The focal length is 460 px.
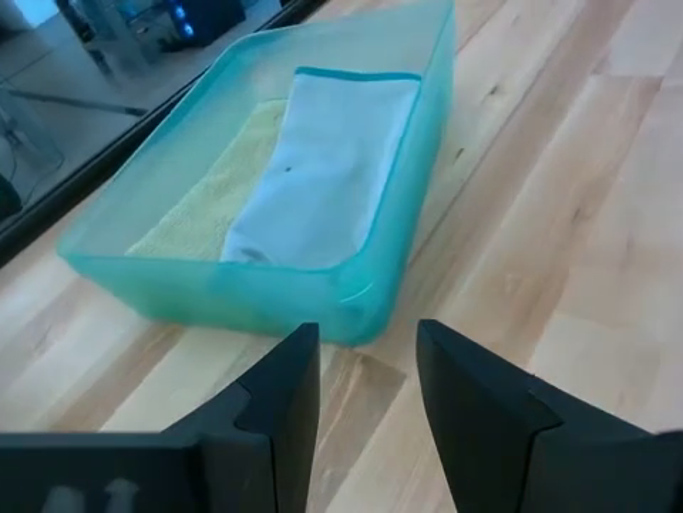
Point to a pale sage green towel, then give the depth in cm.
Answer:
(212,193), 29.9 cm

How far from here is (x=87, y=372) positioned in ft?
0.89

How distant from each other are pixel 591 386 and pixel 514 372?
13.6 cm

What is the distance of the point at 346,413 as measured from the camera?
0.21m

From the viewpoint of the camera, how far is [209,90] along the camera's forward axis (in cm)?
35.6

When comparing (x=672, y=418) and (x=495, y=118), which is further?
(x=495, y=118)

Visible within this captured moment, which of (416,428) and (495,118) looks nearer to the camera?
(416,428)

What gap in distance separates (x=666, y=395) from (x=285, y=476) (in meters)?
0.18

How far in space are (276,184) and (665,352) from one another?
0.666 ft

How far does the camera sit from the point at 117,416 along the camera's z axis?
0.24 metres

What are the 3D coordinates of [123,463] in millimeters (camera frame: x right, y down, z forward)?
(-17, 16, 34)

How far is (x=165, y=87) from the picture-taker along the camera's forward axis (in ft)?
9.26

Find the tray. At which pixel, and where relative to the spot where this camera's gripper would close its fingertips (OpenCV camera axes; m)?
(289, 285), offset (-0.028, -0.008, 0.088)

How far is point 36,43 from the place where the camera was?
376.1cm

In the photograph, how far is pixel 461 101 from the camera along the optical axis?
35.4cm

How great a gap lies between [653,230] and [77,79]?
13.514 ft

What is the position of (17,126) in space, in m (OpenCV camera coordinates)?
(-1.871, -0.752, 2.567)

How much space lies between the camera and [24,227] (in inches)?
15.35

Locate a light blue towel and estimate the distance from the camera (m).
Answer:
(326, 163), 0.279 m

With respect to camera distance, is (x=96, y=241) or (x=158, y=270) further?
(x=96, y=241)
